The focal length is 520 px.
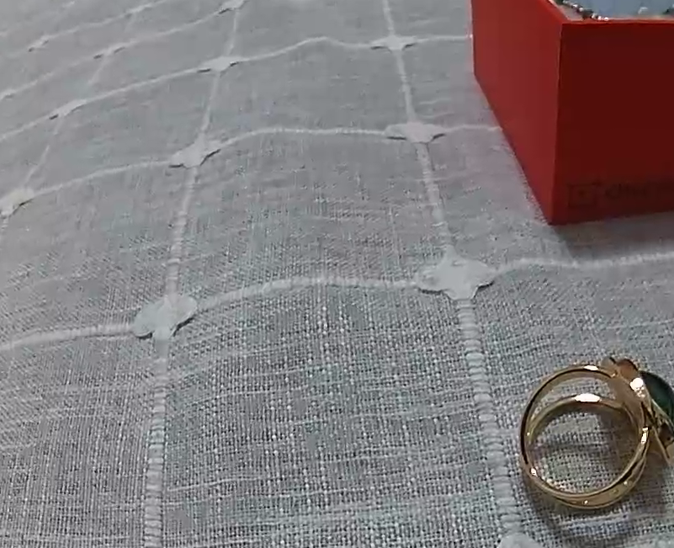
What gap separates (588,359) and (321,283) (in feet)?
0.206

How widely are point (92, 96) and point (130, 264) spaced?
5.11 inches

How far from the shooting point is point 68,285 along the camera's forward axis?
16.0 centimetres

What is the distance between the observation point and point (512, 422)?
11.0cm

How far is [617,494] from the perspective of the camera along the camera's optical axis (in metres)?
0.094

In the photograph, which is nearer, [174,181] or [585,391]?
[585,391]

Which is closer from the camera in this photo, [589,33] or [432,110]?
[589,33]

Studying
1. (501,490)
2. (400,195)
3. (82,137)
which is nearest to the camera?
(501,490)

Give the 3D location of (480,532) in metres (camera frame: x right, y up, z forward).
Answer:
(0.024, -0.045, 0.096)

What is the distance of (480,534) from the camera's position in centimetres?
9.5

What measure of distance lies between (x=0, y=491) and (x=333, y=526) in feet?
0.267

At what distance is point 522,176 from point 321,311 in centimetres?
6.8

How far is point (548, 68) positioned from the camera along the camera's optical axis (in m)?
0.126

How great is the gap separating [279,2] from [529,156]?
7.23 inches

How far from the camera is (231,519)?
0.105 metres

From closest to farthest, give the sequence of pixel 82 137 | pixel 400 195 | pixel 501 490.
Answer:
pixel 501 490
pixel 400 195
pixel 82 137

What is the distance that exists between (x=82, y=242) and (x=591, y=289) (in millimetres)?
142

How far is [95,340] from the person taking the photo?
0.466 feet

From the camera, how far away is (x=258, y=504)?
0.349ft

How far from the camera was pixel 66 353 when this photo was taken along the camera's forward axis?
0.466ft

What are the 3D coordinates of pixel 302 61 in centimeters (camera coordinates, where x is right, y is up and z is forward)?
(-1.6, 8.3, 22.4)

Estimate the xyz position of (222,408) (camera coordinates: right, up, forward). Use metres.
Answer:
(-0.024, -0.027, 0.122)

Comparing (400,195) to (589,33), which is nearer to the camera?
(589,33)
